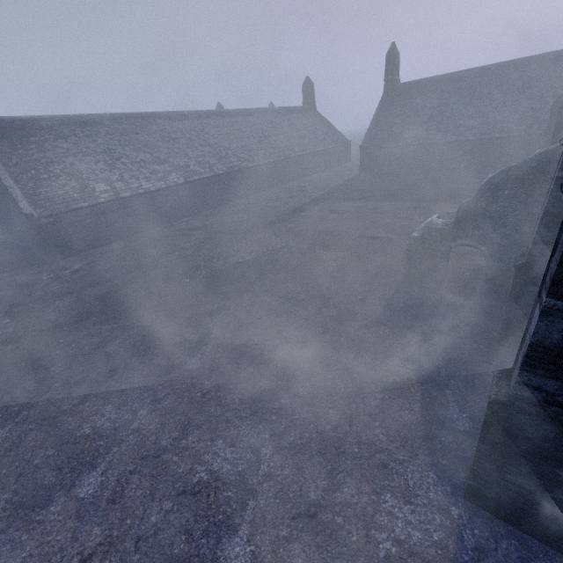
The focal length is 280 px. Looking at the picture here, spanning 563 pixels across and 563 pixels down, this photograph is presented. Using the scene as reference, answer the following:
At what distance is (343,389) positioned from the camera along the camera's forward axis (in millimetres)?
6750

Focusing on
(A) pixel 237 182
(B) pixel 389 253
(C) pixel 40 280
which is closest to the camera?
(B) pixel 389 253

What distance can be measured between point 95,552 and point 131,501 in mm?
744

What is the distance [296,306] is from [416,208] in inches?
534

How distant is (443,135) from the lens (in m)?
28.4

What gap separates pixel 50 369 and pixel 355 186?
90.6 ft

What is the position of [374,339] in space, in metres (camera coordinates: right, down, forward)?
(2.68, 1.69, 8.13)

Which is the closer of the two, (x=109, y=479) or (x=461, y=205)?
(x=109, y=479)

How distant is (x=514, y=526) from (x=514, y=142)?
1246 inches

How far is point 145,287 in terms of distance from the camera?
524 inches

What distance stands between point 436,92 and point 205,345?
120 ft

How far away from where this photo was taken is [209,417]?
6.52 metres

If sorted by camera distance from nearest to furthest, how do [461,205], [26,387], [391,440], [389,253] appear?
1. [391,440]
2. [26,387]
3. [461,205]
4. [389,253]

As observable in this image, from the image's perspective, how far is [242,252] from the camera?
15742 mm

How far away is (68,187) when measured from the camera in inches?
776

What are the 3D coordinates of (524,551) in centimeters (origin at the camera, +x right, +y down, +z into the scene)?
(341, 378, 395)

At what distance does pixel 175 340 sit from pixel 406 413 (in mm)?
7051

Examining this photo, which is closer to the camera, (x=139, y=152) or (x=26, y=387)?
(x=26, y=387)

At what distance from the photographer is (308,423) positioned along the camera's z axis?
607cm

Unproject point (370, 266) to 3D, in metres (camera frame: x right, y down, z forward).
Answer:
(3.91, -0.67, 12.32)

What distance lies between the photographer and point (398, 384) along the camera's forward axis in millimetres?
6660

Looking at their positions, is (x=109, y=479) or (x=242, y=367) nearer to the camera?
(x=109, y=479)

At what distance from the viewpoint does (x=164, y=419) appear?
6.64 meters
